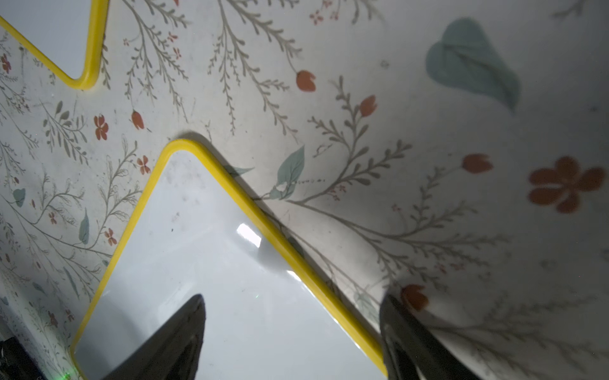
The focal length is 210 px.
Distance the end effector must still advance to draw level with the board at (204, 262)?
The board at (204, 262) is 3.4 cm ahead.
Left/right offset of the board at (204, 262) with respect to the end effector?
It's 5.7 cm to the left.
